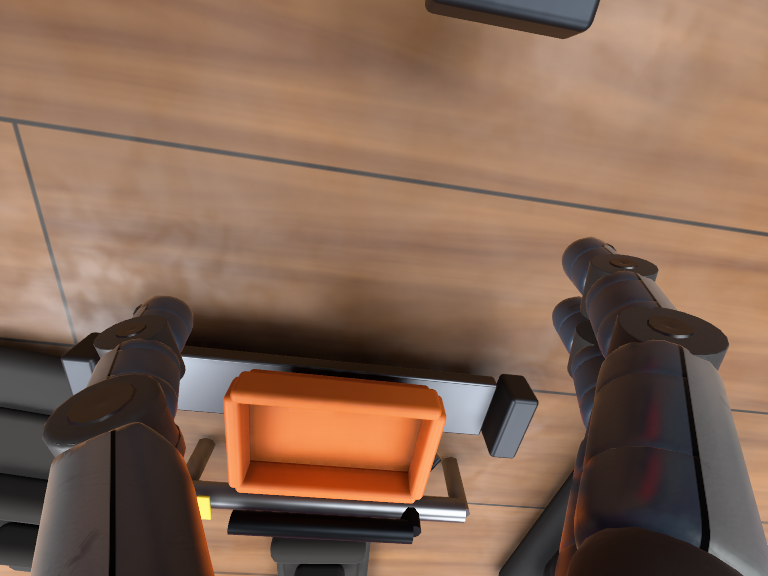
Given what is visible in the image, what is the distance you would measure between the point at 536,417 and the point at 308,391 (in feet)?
0.656

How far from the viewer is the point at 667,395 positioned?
5.3 cm

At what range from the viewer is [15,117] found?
0.179 meters

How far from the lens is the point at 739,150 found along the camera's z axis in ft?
0.645

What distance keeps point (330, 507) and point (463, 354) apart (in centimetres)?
14.0

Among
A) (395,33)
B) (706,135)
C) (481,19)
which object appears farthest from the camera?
(706,135)

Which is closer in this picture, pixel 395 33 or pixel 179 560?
pixel 179 560

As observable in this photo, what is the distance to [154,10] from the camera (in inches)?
6.35

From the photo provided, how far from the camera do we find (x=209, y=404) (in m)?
0.225

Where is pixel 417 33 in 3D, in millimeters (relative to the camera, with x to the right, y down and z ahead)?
(16, -121, 168)

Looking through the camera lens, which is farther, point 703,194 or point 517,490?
point 517,490

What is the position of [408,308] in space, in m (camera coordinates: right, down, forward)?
(0.016, 0.014, 0.235)

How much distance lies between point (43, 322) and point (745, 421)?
0.534 metres

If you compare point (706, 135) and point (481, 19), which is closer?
point (481, 19)

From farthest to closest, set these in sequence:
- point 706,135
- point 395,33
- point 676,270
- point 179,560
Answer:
point 676,270 > point 706,135 > point 395,33 > point 179,560

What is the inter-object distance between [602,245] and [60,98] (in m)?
0.252

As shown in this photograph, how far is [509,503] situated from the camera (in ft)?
1.089

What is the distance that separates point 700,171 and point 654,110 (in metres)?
0.049

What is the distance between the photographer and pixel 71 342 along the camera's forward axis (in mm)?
239

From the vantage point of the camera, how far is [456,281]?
0.227 meters

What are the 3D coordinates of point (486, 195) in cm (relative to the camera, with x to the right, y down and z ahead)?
(5.9, -5.3, 20.3)

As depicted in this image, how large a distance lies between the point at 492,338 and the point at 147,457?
0.220 metres

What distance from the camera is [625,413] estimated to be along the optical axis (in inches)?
2.07
